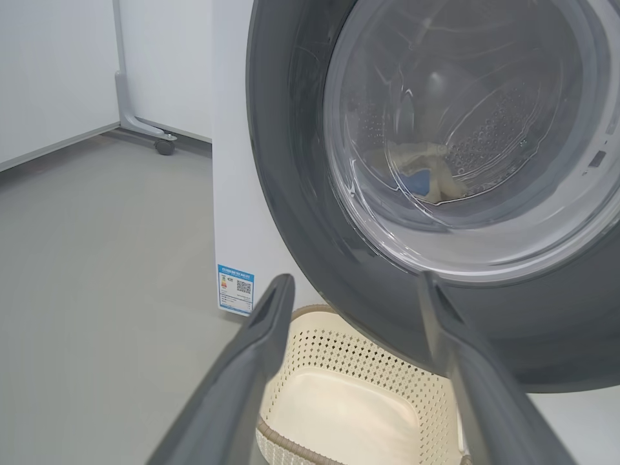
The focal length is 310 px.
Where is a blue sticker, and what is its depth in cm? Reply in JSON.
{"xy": [236, 281], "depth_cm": 50.5}
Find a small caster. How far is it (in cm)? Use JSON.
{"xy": [165, 146], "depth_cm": 96.3}
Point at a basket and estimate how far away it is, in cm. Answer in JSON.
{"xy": [357, 409], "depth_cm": 51.7}
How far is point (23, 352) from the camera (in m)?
0.444
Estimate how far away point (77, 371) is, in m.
0.451
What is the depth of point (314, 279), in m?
0.340
